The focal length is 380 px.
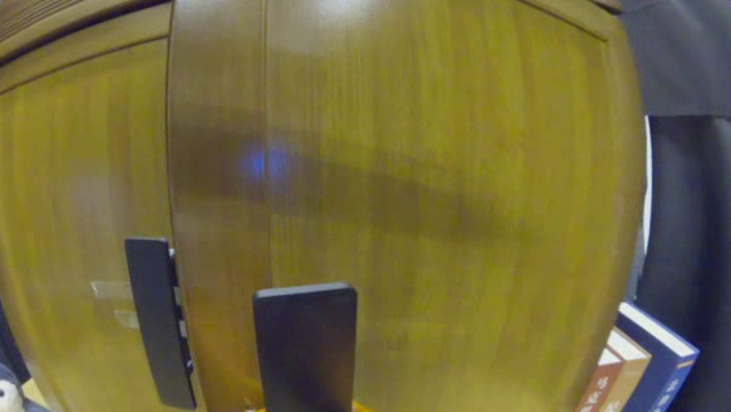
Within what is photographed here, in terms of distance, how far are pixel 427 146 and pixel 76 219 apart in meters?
0.245

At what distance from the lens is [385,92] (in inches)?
6.50

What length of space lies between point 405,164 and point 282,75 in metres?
0.073

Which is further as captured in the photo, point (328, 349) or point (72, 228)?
point (72, 228)

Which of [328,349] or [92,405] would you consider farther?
[92,405]

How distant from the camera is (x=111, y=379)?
0.232 metres

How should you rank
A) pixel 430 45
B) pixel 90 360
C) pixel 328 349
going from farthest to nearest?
pixel 90 360
pixel 430 45
pixel 328 349

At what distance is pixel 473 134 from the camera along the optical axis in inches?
6.84

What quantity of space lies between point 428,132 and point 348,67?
0.051 metres

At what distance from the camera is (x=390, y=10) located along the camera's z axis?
0.156 m

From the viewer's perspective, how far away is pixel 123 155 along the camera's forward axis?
19.9 cm

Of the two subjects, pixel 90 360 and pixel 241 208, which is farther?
pixel 90 360

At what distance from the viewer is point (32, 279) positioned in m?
0.219

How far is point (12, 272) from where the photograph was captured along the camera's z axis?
21.8cm

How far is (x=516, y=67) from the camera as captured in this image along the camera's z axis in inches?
6.70

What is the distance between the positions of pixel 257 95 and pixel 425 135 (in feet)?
0.258

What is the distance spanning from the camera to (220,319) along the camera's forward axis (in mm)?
151

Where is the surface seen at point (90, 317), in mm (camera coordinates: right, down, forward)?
(-223, 94, 222)

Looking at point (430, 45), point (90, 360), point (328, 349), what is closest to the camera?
point (328, 349)

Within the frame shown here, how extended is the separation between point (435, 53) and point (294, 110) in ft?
0.248

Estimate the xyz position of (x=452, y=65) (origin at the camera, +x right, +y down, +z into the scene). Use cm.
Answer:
(4.4, -7.9, 16.7)

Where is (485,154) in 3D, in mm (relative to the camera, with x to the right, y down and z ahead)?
(60, -31, 176)

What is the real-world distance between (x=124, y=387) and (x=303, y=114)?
0.981ft
